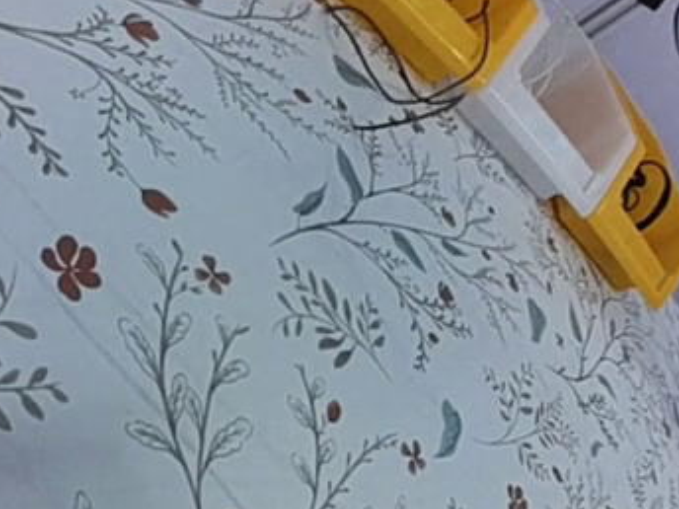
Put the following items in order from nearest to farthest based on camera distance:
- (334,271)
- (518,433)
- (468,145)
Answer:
(334,271) < (518,433) < (468,145)

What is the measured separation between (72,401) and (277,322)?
76mm

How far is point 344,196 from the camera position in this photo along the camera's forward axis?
0.27m

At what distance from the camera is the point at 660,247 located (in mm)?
503

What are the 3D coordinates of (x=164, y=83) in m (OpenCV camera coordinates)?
(-0.058, -0.058, 0.217)

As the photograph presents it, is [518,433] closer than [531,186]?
Yes

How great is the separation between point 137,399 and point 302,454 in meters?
0.05

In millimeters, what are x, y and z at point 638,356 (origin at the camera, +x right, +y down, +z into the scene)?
(232, 75, 482)

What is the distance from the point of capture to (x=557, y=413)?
324 millimetres

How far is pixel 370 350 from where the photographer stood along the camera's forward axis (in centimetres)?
23.1

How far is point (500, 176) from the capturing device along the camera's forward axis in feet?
1.37

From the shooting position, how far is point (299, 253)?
0.745ft

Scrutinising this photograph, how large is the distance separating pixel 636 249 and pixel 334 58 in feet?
0.88

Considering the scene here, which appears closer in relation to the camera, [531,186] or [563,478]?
[563,478]

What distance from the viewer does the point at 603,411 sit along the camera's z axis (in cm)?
37.4

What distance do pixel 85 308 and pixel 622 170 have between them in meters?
0.38

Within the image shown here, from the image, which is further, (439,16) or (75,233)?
(439,16)

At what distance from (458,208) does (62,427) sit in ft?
0.82

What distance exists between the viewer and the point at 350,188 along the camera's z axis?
27.2cm

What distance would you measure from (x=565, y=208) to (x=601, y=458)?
18.6 centimetres

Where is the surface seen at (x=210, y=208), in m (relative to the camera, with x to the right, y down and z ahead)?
(-0.040, -0.015, 0.205)

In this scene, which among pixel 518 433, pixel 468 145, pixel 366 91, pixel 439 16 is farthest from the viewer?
pixel 468 145

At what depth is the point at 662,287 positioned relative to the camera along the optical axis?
0.47m
